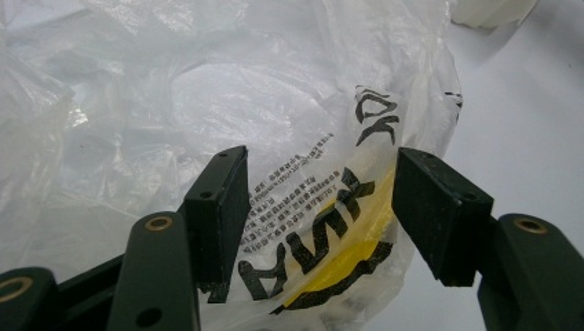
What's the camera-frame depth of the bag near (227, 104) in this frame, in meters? Somewhere near 0.185 m.
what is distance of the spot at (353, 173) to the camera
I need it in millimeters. I'd estimate 121 mm.
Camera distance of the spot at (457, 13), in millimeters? The camera is 302 mm from the spot at (457, 13).
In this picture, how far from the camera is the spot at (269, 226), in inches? Maybe 5.9 in.
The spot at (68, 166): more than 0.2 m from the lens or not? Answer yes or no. no
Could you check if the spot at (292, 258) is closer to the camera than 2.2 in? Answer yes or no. no
